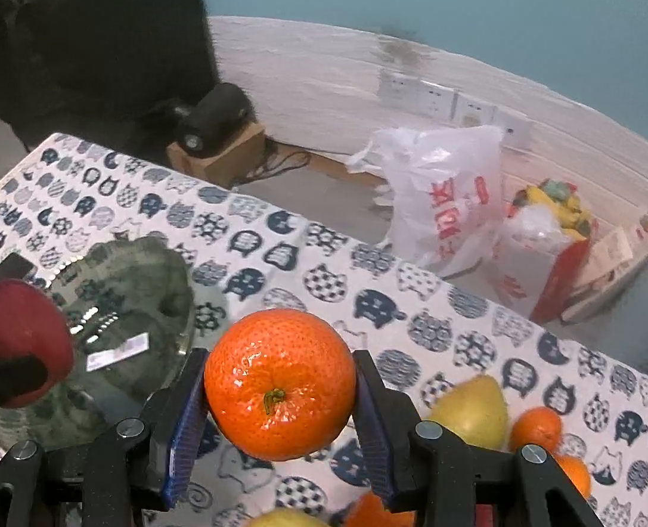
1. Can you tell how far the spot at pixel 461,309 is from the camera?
0.322 m
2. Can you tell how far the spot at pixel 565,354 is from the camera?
0.288 m
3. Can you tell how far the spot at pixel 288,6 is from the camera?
0.700 m
